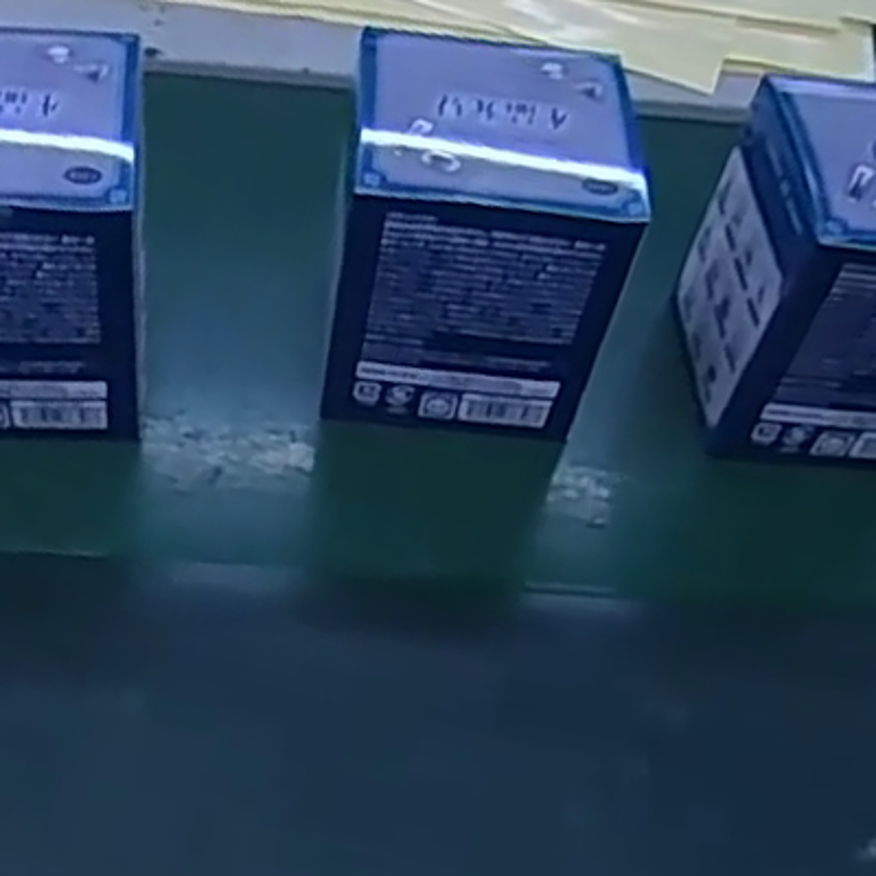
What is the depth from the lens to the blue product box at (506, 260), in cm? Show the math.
Opposite edges: (514, 43), (472, 430)
Real size across the line of sight ≈ 12.1 cm
Size in pixels = √((514 - 472)² + (430 - 43)²) = 389 px
Focal length ≈ 1270 px
Distance from the camera = focal length × real size / size in pixels = 1270 × 12.1 / 389 = 39.5 cm
